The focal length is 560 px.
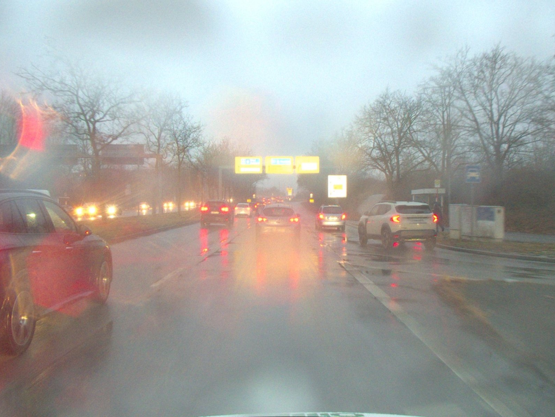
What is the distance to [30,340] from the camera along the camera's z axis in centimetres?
599

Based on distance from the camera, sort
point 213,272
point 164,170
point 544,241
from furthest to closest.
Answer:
point 213,272 → point 164,170 → point 544,241

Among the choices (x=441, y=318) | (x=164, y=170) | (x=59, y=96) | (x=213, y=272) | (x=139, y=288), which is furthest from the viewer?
(x=213, y=272)

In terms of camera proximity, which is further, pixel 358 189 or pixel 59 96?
pixel 358 189

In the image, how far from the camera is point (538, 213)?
27354mm

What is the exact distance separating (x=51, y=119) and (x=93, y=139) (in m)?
3.47

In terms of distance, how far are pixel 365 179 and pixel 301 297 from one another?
16.7 metres

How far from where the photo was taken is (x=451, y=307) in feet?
28.0

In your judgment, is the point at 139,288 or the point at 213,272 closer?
the point at 139,288

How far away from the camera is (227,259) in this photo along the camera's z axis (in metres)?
72.7

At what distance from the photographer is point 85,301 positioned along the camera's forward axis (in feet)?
24.3

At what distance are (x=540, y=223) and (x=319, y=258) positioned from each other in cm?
4780

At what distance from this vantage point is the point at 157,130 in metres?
47.3

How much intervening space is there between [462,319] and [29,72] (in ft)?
108

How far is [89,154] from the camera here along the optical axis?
35855mm

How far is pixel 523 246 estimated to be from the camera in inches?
701

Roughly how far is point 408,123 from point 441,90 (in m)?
11.3

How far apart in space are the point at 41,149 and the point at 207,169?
67.9ft

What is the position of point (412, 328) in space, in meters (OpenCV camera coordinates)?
(1.72, 1.46, 7.11)

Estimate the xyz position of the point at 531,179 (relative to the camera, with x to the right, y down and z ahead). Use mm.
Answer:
(13820, -1497, 30085)

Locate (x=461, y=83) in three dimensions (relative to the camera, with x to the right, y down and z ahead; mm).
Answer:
(11777, -7617, 35586)

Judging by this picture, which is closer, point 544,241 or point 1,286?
point 1,286

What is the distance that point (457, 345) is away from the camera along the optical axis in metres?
6.32
